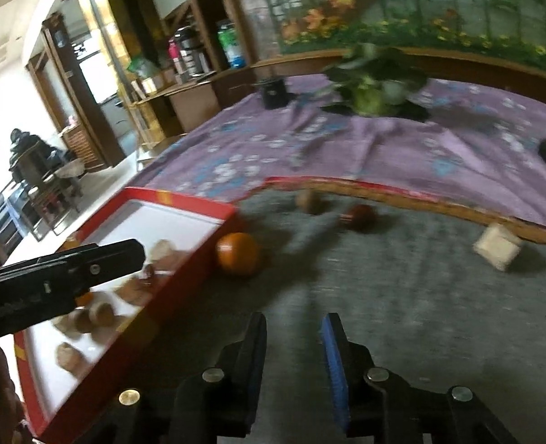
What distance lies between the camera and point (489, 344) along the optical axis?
11.9 cm

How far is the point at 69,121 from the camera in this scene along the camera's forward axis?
319.7cm

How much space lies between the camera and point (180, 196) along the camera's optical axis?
0.296 meters

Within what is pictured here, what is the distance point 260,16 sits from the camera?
1.212 metres

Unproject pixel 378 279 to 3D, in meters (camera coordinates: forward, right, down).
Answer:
(0.180, 0.073, 0.039)

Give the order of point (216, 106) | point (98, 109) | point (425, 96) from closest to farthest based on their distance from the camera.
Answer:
point (425, 96) < point (216, 106) < point (98, 109)

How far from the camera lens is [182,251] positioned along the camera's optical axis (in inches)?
10.06

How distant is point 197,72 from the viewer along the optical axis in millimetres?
1623

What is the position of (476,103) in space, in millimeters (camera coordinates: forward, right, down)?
(376, 363, -231)

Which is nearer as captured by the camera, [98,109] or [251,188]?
[251,188]

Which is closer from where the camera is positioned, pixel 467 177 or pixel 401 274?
pixel 401 274

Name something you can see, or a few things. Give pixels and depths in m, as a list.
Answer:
- tray [179,211]: 0.315 m
- mat [445,315]: 0.145 m

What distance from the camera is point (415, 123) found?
32.3 centimetres

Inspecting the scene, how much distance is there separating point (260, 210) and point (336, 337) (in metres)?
0.184

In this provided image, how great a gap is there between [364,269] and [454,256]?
70 millimetres

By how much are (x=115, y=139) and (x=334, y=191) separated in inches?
155.58

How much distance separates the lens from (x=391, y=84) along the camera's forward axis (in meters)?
0.316

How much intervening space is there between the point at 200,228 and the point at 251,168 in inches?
4.63
